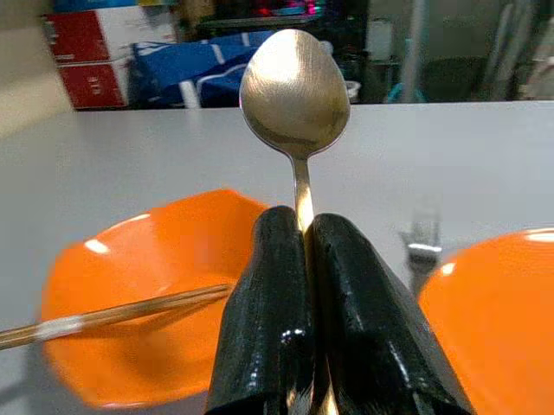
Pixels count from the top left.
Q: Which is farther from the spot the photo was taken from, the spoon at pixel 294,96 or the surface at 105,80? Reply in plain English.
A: The surface at 105,80 is further.
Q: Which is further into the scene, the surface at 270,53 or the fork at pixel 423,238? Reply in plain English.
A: The farther one is the fork at pixel 423,238.
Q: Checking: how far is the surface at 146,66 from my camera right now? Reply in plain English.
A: Somewhere near 79.8 centimetres.
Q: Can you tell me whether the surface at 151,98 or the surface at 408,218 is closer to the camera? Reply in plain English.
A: The surface at 408,218 is nearer the lens.
